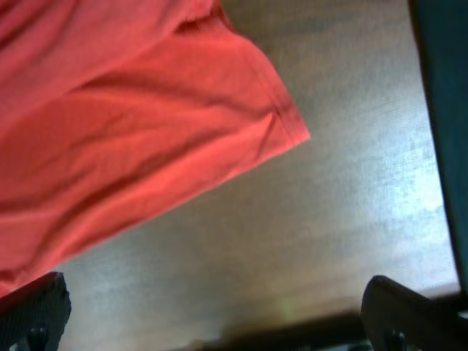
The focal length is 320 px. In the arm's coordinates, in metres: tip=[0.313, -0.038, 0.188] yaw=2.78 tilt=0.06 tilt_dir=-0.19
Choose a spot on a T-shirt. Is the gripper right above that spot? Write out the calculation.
T-shirt: at (96, 106)
Spot straight below the gripper: (229, 118)
Gap right in the image ≈ -0.117 m
Gap up in the image ≈ 0.008 m
Image right, in the arm's axes = (cos(yaw), sin(yaw)) = (cos(2.78), sin(2.78)) = (-0.935, 0.354)
Image up, in the arm's axes = (-sin(yaw), cos(yaw)) = (-0.354, -0.935)
Move = gap right · image right + gap up · image up = -0.117 · (-0.935, 0.354) + 0.008 · (-0.354, -0.935) = (0.107, -0.049) m
Goal = tip + move = (0.313, -0.038) + (0.107, -0.049) = (0.420, -0.087) m
Distance to move = √(0.107² + (-0.049)²) = 0.118 m
Lined up (within 0.02 m)? 0.118 ≥ 0.02, so no
